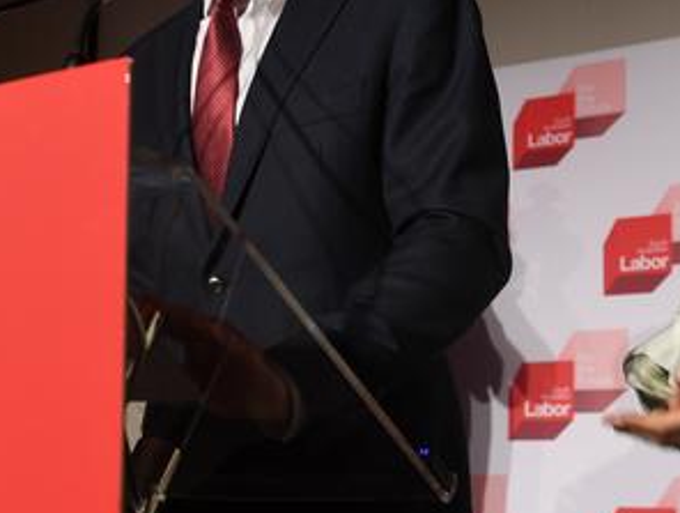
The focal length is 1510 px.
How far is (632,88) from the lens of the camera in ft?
9.56

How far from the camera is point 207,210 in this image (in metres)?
1.13

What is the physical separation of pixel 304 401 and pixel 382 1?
806 millimetres

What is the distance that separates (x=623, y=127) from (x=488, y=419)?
609mm

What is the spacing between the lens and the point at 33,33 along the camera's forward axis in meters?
4.21

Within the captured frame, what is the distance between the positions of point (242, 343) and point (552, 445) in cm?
170

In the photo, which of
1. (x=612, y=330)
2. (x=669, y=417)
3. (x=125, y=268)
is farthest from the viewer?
(x=612, y=330)

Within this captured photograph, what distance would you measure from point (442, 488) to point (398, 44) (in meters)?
0.68

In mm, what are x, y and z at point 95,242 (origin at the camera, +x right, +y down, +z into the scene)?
(-178, -10, 1092)

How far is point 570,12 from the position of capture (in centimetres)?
327

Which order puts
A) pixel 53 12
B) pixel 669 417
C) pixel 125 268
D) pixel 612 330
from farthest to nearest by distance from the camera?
1. pixel 53 12
2. pixel 612 330
3. pixel 669 417
4. pixel 125 268

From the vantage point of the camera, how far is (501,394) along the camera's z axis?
285 cm

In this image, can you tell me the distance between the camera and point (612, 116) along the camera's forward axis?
2.93m

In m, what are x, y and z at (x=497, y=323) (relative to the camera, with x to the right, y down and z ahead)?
(0.30, 0.12, 2.90)

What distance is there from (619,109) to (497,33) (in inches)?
20.4

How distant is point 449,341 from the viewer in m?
1.61

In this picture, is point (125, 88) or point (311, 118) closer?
point (125, 88)

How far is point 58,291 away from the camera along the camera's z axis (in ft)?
3.66

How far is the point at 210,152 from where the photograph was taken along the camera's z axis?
1.83 m

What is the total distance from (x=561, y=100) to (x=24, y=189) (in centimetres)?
198

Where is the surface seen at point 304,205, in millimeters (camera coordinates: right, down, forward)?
(-41, -58, 1731)

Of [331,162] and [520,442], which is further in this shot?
[520,442]
